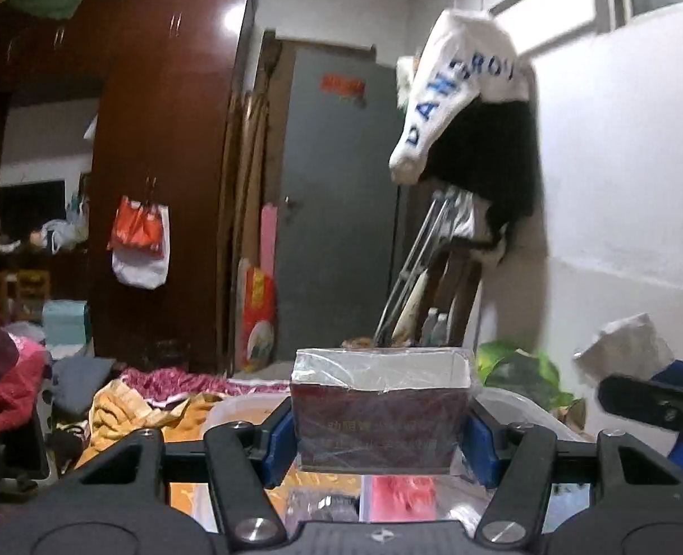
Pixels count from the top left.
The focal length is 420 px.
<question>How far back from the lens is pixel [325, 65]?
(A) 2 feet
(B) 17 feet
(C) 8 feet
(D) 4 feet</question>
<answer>C</answer>
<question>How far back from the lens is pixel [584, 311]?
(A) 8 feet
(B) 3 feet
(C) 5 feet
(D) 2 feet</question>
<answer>B</answer>
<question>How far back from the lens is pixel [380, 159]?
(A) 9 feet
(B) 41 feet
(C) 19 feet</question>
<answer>A</answer>
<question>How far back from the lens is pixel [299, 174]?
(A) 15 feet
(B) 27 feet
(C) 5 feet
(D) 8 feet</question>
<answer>D</answer>
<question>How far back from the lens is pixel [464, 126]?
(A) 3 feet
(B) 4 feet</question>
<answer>B</answer>
